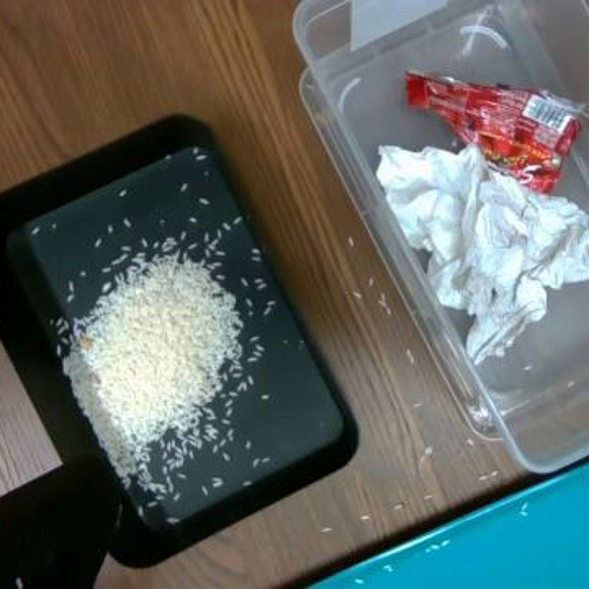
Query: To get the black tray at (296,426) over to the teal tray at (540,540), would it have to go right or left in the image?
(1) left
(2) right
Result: (2)
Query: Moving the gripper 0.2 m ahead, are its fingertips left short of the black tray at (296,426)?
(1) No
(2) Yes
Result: (2)
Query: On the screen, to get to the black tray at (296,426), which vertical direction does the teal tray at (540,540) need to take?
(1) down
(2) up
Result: (2)
